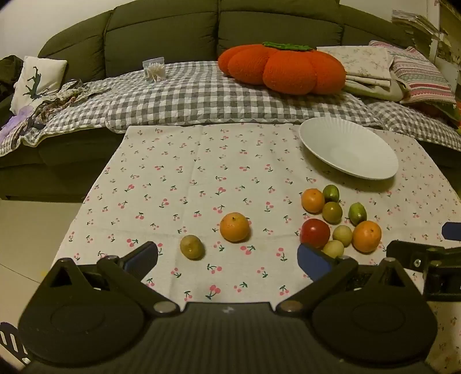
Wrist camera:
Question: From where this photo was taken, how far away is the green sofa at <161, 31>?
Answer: 74.1 cm.

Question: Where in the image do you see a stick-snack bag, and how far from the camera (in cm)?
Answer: I can't tell, because I don't see any stick-snack bag.

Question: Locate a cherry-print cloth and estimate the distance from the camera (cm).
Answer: <201, 172>, 35.8 cm

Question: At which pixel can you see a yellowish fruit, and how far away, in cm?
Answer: <192, 246>, 23.7 cm

